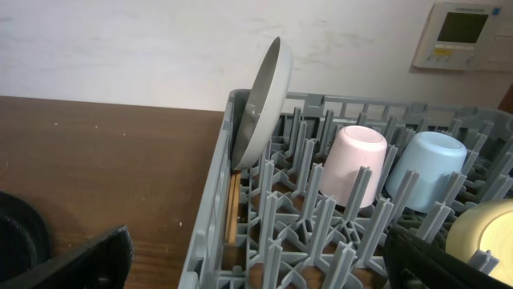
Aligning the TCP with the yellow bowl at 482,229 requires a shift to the right.
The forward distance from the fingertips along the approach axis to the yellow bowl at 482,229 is 9.4 cm.
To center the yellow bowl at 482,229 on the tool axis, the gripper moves 18.8 cm right and 8.3 cm down.
